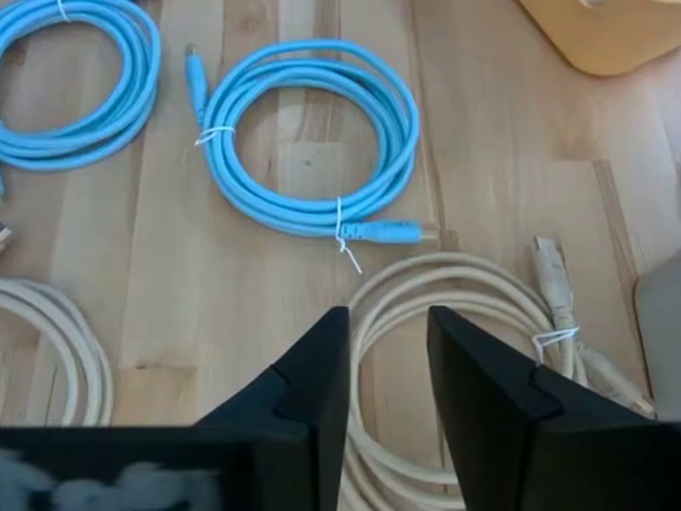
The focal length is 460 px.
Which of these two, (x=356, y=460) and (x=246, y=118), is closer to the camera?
(x=356, y=460)

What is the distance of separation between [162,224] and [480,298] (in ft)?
0.645

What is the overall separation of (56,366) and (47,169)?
12.4cm

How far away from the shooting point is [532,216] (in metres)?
0.287

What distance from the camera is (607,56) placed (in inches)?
11.65

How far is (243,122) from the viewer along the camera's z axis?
1.011 ft

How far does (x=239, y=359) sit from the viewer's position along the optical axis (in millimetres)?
259

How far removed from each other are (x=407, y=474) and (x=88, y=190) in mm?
252

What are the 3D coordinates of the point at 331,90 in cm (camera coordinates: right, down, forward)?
(-0.6, -11.1, 30.9)

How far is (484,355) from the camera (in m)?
0.081

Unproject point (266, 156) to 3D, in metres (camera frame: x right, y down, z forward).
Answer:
(-0.048, -0.064, 0.300)

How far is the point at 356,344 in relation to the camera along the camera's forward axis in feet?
0.846

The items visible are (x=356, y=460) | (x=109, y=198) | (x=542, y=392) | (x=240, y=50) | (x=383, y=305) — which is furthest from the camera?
(x=240, y=50)

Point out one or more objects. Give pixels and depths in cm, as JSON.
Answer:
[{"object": "beige coil", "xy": [505, 295], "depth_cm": 27.3}]

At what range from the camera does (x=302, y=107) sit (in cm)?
31.2

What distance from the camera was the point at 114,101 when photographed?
29.9 centimetres

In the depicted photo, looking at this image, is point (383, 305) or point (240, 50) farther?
point (240, 50)

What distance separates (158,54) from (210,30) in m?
0.047
